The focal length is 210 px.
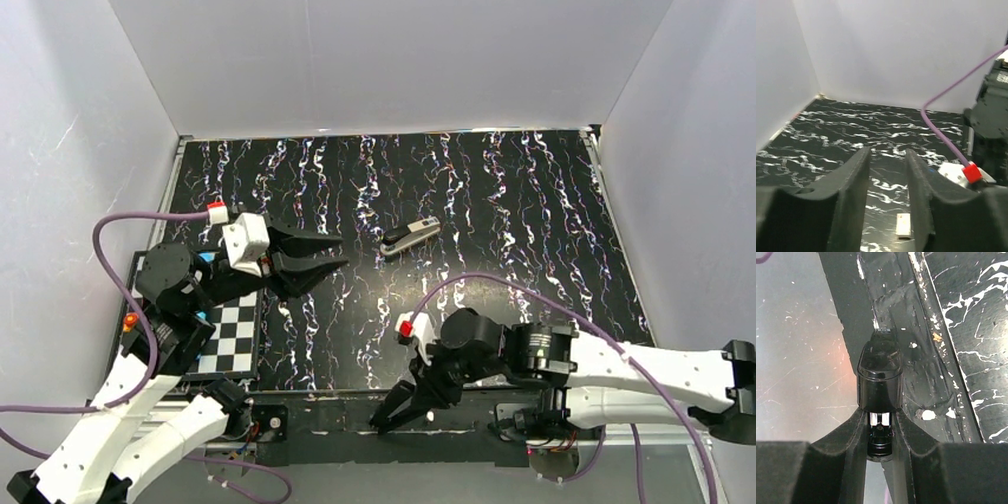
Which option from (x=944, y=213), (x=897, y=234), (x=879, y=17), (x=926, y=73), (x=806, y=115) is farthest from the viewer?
(x=806, y=115)

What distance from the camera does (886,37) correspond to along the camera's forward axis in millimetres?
766

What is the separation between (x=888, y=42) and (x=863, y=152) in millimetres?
714

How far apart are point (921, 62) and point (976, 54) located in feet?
0.63

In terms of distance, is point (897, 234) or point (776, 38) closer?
point (897, 234)

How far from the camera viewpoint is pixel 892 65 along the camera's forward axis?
32.48 inches

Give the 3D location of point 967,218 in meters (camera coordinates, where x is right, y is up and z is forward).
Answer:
(0.021, -0.022, 0.049)

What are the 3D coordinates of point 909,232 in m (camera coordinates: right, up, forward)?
(0.067, -0.254, 0.484)

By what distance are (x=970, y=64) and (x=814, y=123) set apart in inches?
25.53

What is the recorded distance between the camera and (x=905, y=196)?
56.5cm

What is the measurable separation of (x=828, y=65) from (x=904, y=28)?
16.04 inches

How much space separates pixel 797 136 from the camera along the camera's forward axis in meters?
0.82

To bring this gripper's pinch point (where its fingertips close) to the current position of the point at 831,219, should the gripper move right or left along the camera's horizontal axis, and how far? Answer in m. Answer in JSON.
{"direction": "left", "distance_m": 0.021}

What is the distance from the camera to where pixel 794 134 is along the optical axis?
835mm

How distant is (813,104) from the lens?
99.5 centimetres

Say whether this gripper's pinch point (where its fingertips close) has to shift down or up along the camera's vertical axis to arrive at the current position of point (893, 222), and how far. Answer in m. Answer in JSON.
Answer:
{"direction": "down", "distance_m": 0.225}

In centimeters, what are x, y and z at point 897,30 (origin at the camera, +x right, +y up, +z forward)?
(5.7, 34.2, 73.1)

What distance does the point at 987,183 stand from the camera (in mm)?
286

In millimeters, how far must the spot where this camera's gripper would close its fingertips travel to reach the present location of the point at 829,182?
68

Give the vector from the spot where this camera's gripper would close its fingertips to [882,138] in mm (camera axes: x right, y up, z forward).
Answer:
(-2, -28, 609)

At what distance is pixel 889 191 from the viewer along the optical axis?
0.58m

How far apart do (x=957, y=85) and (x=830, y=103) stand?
0.58 meters

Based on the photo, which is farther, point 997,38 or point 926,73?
point 926,73

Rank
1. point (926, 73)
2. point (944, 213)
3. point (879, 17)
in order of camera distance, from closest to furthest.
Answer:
point (944, 213) < point (879, 17) < point (926, 73)

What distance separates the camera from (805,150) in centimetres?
75.3

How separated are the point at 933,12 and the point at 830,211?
0.72 m

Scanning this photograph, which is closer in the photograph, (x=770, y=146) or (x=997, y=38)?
(x=997, y=38)
